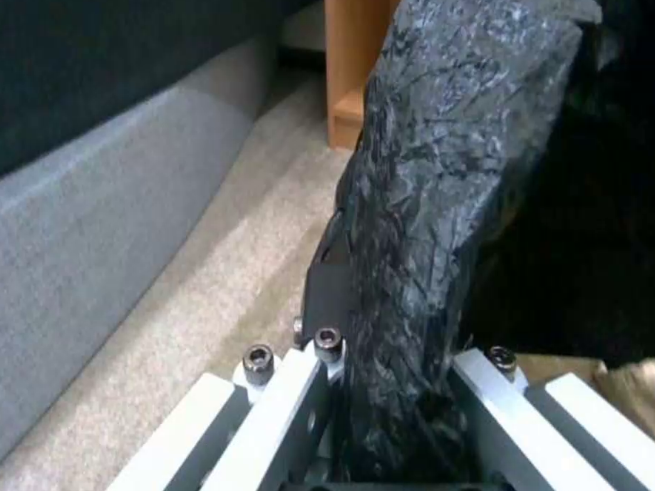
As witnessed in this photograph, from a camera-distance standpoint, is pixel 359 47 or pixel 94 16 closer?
pixel 94 16

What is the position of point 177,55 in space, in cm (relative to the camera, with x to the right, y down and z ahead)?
(-20.6, -19.6, 47.8)

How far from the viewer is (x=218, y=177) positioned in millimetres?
654

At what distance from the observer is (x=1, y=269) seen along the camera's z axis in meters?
0.327

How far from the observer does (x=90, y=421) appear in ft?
1.246

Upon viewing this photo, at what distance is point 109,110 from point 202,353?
247 mm

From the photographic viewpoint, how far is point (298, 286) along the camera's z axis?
50.1 cm

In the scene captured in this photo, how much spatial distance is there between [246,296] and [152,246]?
0.484 feet

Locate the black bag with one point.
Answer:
(437, 205)

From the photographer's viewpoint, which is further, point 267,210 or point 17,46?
point 267,210

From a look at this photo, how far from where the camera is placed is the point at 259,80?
86.9 cm

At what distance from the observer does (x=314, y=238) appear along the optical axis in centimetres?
56.8

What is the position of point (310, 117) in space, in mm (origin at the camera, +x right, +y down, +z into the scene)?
(-42, -233, 853)

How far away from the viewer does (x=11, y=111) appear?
323mm

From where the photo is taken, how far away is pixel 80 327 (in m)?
0.408

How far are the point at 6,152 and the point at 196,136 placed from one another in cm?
26.3

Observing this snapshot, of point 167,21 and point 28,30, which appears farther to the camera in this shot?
point 167,21

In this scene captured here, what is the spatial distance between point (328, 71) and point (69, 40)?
445mm
